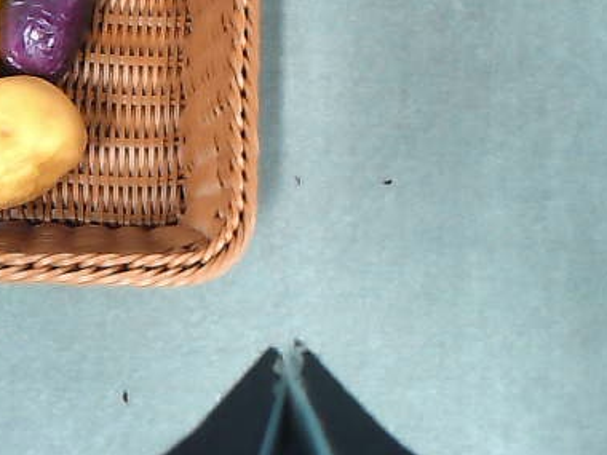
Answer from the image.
the spot at pixel <510, 273> depth from viewpoint (cm) = 42.5
camera-to-spot at pixel <412, 91> distance (cm) = 43.4
the spot at pixel <547, 237> camera distance (cm) = 43.3
the spot at pixel <547, 237>–the spot at pixel <443, 329> distance (cm) = 8.7
depth reading for the spot at pixel <408, 313> (cm) = 41.0
the spot at pixel <412, 91> / the spot at pixel <408, 313> distance (cm) = 13.3
